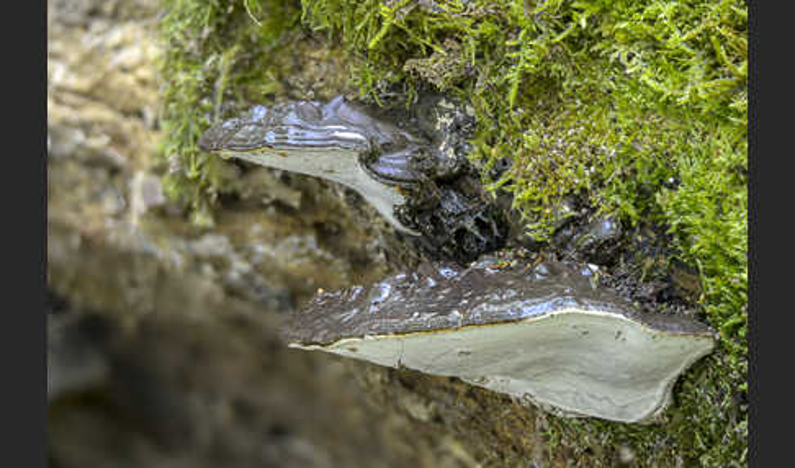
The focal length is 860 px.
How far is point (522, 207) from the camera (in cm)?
33.1
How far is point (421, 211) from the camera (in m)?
0.344
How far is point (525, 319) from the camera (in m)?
0.270
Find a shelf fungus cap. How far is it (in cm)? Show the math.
Position in the image: (512, 336)
Endpoints: (293, 316), (702, 355)
Size in the image = √((702 − 293)² + (355 − 316)²) = 411 px
True size ≈ 14.0 cm
Distance = focal length × true size / size in the image = 860 × 14.0 / 411 = 29.3 cm
